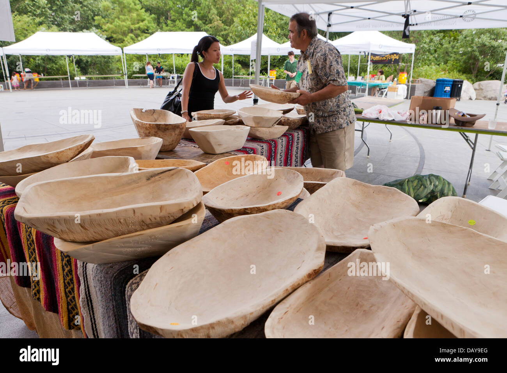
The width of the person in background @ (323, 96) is 1.5 ft.
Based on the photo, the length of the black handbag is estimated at 1.4 ft.
